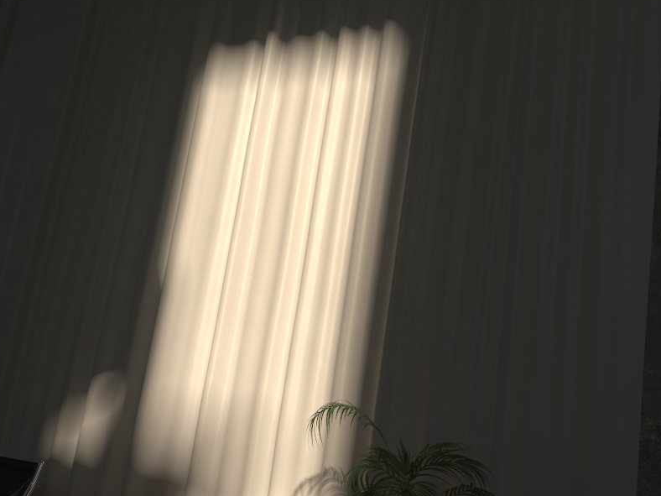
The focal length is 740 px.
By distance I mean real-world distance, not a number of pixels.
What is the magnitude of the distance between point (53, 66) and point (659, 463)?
6351mm

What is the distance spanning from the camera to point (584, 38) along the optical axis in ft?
16.8

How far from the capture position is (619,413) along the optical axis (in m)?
4.24

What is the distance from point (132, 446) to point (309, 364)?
1.56 meters

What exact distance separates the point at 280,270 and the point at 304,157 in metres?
0.91

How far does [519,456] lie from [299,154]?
278cm

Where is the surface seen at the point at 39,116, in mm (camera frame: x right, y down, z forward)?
(-2775, -1244, 7239)

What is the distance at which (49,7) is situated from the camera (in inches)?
301

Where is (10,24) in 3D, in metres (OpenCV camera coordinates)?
(-3.27, -2.26, 7.86)

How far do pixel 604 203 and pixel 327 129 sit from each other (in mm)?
2131

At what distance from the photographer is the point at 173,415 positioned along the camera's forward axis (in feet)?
18.0

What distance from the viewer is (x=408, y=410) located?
4.77 meters

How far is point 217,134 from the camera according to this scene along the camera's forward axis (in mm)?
6238

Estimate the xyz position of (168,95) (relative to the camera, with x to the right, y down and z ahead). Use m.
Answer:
(-1.41, -1.31, 6.60)

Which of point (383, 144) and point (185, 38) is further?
point (185, 38)

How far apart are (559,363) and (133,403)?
327 cm

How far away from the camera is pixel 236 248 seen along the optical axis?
5.69 meters

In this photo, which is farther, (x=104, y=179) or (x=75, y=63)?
(x=75, y=63)

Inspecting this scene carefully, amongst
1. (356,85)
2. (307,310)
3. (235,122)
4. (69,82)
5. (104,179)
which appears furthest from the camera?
(69,82)

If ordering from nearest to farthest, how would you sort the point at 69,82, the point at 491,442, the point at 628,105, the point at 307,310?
the point at 491,442
the point at 628,105
the point at 307,310
the point at 69,82

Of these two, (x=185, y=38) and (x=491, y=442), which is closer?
(x=491, y=442)

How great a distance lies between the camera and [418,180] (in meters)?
5.30

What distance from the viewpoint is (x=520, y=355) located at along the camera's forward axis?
458 centimetres
